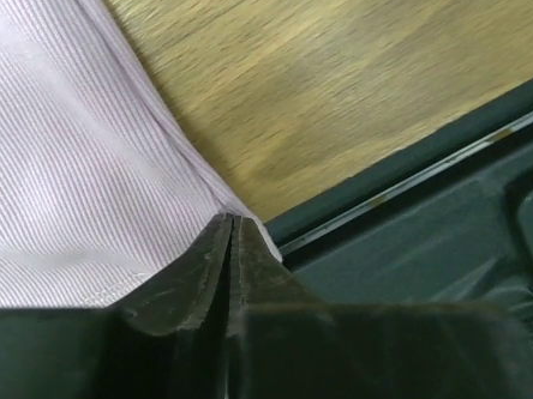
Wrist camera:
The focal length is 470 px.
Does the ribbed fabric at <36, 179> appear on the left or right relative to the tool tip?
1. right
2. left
2
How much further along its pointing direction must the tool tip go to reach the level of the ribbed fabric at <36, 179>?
1.0 cm
